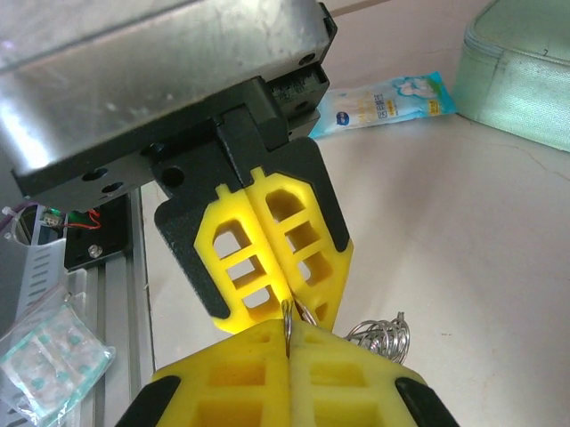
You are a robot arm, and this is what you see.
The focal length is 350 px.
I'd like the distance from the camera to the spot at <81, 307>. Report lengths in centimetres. Around 32.8 cm.
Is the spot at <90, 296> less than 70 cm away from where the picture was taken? Yes.
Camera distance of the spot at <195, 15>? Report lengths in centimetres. Around 8.1 cm.
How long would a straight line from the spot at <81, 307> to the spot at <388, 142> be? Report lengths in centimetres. Around 36.4 cm.
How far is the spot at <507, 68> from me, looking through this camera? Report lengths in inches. Around 13.3 in.
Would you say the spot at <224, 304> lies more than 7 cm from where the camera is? Yes.
